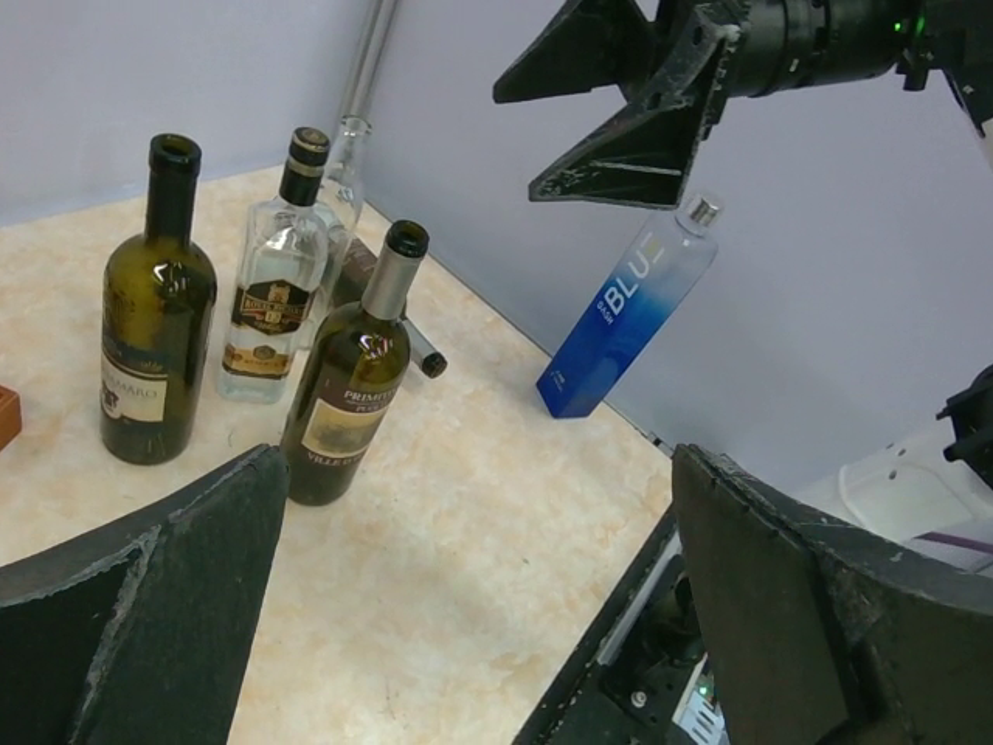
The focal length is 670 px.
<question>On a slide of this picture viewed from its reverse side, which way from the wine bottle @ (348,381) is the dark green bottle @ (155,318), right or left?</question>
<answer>right</answer>
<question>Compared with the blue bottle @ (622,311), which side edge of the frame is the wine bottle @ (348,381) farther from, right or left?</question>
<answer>right</answer>
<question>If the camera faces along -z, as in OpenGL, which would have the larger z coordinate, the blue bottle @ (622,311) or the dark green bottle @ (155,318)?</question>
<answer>the dark green bottle</answer>
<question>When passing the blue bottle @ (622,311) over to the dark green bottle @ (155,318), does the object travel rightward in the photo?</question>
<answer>no</answer>
